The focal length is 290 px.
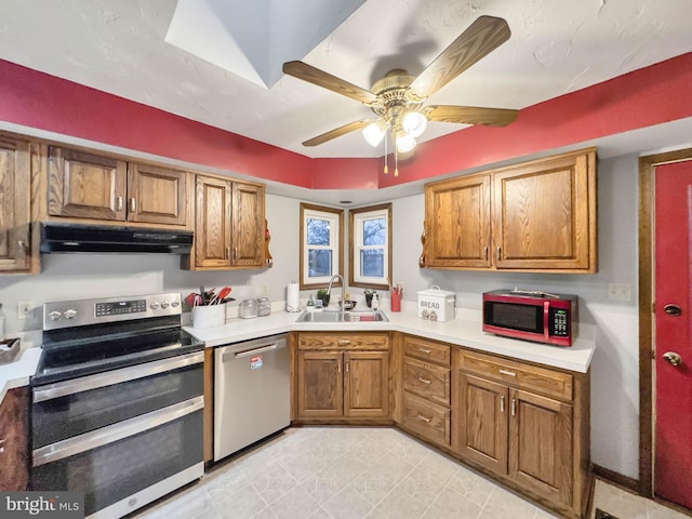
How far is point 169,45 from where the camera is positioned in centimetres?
133

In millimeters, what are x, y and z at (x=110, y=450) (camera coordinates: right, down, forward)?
(-1283, 1042, 1572)

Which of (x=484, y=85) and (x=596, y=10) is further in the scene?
(x=484, y=85)

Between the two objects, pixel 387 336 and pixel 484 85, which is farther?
pixel 387 336

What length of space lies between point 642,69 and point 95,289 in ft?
11.4

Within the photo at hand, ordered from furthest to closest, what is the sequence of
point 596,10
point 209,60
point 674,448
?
point 674,448 → point 209,60 → point 596,10

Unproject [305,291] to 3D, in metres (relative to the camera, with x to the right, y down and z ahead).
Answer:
(-0.46, 0.36, 3.29)

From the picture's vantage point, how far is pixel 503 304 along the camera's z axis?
6.59ft

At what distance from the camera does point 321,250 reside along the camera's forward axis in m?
3.47

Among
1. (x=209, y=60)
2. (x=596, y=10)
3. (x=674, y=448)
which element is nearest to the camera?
(x=596, y=10)

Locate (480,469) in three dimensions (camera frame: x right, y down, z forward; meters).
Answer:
(0.93, 1.45, 1.99)

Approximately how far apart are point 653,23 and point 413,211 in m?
1.98

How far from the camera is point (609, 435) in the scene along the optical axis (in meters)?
1.94

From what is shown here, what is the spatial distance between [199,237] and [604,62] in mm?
2654

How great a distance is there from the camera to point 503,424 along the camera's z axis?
1840 mm

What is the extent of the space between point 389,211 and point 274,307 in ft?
5.33

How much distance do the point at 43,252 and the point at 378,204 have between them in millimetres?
2752

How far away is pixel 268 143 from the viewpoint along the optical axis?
95.6 inches

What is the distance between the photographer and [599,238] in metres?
1.98

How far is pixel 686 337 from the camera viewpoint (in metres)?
1.71

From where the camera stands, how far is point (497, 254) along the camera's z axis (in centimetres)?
211

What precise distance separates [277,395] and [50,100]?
7.66 feet

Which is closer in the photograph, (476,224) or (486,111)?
(486,111)
